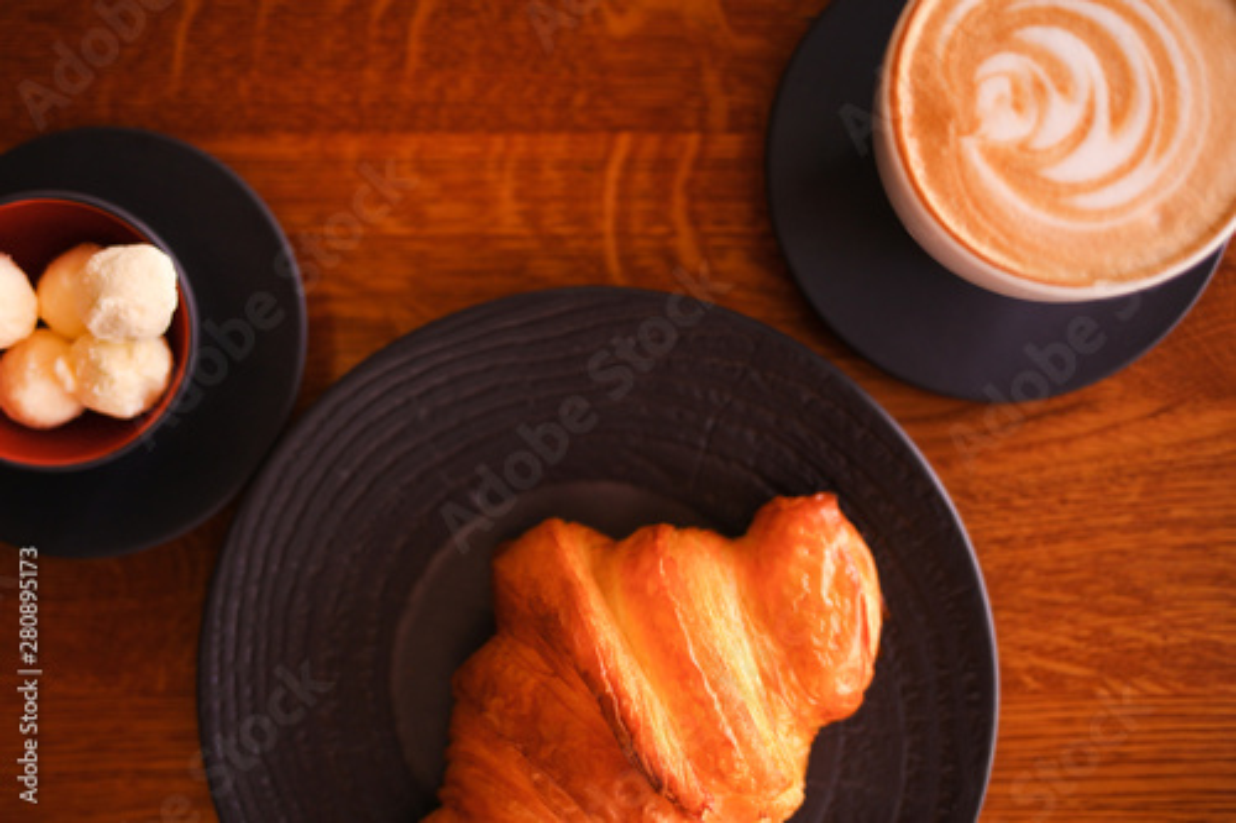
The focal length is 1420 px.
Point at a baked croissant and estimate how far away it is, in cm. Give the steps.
Location: (663, 668)
Opposite edges: (451, 752), (876, 589)
Size in the image = sqrt((876 - 451)^2 + (752 - 589)^2) = 455 px
Actual size: about 12.5 cm
Depth = focal length * actual size / size in the image = 1420 * 12.5 / 455 = 39.0 cm
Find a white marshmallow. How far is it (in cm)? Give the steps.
Location: (119, 374)
Opposite edges: (75, 374), (169, 374)
Size in the image = 169 - 75 = 94 px
Actual size: about 2.5 cm
Depth = focal length * actual size / size in the image = 1420 * 2.5 / 94 = 37.8 cm
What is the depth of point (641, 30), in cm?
43.4
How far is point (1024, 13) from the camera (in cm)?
37.8
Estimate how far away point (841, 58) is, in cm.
41.5
